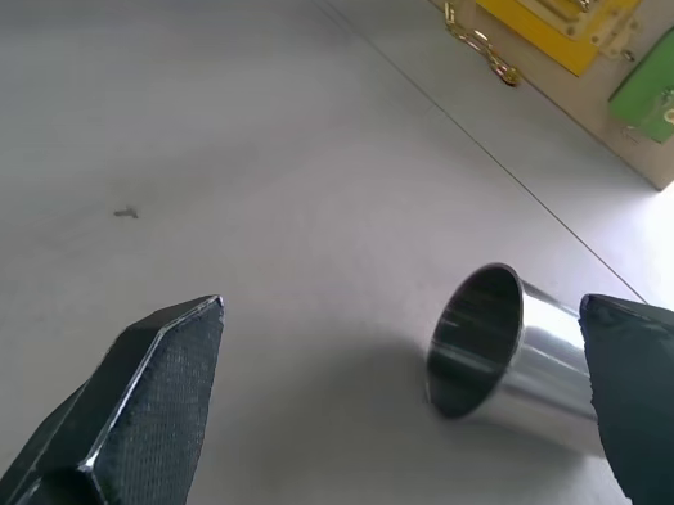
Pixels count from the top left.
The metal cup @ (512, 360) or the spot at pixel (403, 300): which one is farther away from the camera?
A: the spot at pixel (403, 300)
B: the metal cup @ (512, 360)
A: the spot at pixel (403, 300)
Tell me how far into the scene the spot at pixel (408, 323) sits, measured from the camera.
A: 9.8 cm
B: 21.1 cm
B: 21.1 cm
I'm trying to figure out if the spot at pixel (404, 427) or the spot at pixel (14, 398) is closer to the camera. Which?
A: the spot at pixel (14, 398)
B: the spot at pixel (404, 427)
A: the spot at pixel (14, 398)
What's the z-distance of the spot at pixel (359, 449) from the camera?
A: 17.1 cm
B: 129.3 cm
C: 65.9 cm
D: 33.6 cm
A: 17.1 cm
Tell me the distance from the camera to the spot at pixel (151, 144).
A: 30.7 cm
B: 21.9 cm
B: 21.9 cm
